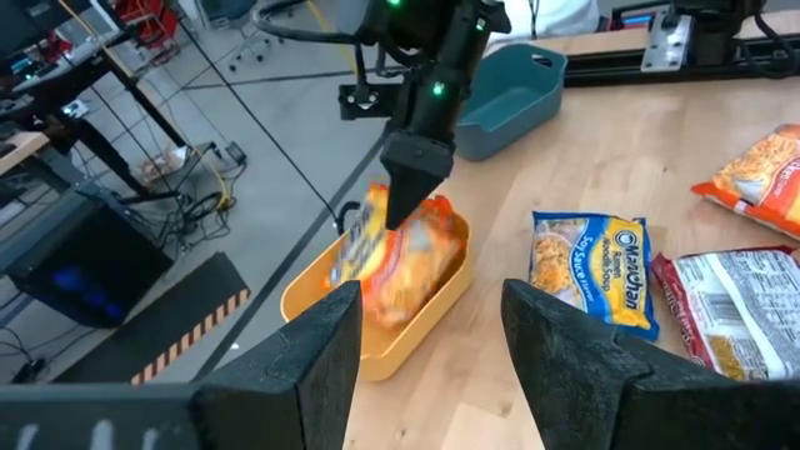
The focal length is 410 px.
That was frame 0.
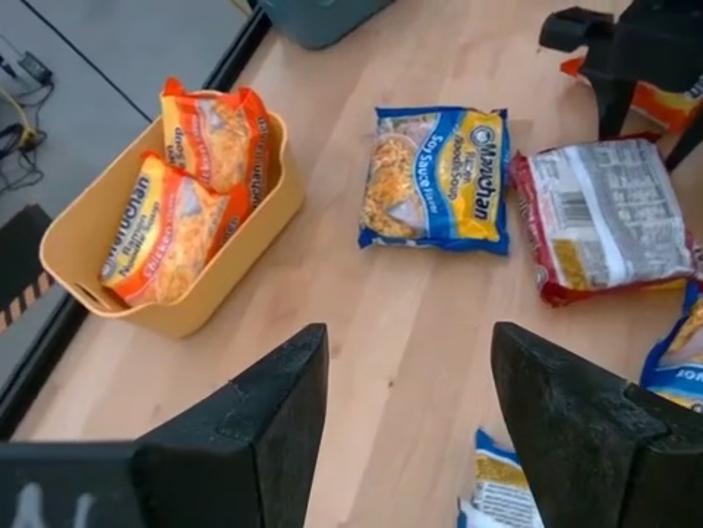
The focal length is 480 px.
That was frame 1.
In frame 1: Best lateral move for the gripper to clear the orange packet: right.
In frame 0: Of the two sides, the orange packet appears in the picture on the right.
